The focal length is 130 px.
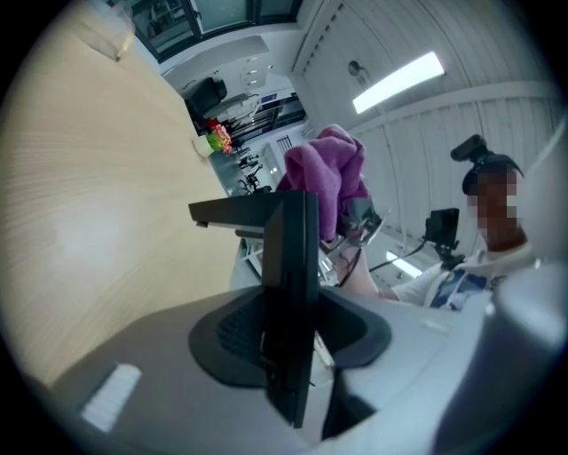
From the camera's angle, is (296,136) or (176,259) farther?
(296,136)

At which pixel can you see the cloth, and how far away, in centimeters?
(330,173), 11.5 centimeters

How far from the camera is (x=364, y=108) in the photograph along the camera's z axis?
3.862 ft

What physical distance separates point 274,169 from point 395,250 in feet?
14.82

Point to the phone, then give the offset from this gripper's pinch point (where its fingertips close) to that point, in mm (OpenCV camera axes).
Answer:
(289, 292), offset (-5, -9, -30)

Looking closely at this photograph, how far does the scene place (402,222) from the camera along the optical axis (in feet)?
5.78

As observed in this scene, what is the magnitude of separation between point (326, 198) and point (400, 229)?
2633mm

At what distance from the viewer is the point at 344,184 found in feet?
0.43

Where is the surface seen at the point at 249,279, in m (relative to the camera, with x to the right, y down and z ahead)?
(-0.658, 1.035, 2.318)

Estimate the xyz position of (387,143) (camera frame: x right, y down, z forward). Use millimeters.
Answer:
(1423, -1117, 1449)

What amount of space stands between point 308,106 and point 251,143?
9.430ft

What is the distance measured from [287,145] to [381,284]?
5458mm

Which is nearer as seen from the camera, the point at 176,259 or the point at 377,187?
the point at 176,259

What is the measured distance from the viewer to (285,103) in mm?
3756

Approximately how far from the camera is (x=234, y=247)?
0.57 meters

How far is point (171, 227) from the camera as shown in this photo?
0.26m

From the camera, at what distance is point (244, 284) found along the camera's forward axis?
2026mm

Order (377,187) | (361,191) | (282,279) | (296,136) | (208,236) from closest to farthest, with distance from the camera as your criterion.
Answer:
(282,279) < (361,191) < (208,236) < (377,187) < (296,136)

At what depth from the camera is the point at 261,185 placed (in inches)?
198.76
